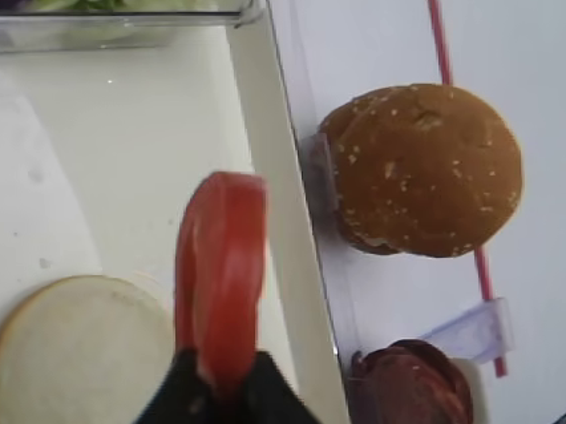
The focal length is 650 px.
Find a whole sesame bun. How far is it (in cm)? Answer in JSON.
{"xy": [427, 157], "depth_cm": 29.9}
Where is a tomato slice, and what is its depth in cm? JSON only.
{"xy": [223, 227], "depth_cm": 10.7}
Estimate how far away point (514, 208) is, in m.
0.305
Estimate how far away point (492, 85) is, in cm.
47.9
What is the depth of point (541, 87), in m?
0.522
